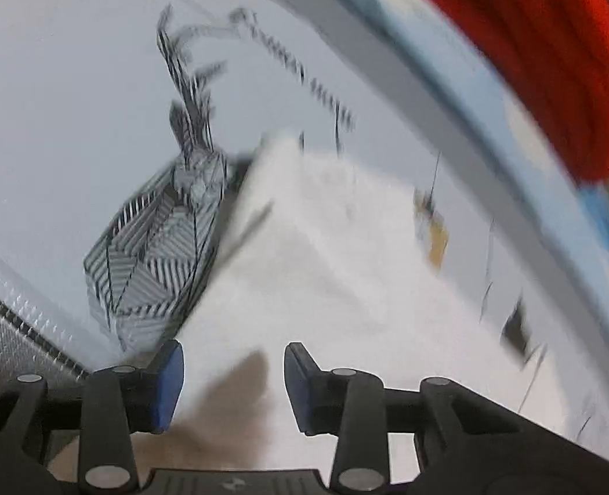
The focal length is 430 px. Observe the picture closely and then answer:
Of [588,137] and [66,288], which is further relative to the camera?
[588,137]

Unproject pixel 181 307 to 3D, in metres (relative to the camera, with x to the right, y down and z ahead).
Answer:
(-0.058, 0.029, 0.199)

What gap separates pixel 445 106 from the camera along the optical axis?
0.450 metres

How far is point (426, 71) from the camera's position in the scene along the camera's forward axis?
1.443 feet

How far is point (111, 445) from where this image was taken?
65mm

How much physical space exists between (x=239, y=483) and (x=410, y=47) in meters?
0.465

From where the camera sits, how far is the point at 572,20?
17.98 inches

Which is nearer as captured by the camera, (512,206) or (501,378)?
(501,378)

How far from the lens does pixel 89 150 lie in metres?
0.193

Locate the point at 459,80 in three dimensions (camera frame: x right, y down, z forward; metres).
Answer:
(0.189, -0.195, 0.465)

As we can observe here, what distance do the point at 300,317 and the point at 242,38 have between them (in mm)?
202

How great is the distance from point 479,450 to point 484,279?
1.102 feet

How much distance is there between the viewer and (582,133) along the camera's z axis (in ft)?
1.931

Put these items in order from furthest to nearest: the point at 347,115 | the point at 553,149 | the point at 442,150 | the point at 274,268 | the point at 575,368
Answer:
the point at 553,149 → the point at 575,368 → the point at 442,150 → the point at 347,115 → the point at 274,268

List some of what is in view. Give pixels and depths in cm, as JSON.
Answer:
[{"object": "small white garment", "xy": [341, 255], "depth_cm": 27.2}, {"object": "black striped deer", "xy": [162, 255], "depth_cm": 20.1}, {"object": "red knitted cushion", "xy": [539, 22], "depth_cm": 48.8}, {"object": "pale blue-grey sheet", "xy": [17, 104], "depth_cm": 17.5}]

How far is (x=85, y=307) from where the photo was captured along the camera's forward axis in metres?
0.170

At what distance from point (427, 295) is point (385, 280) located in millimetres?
47

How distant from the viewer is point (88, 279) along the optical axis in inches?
6.89
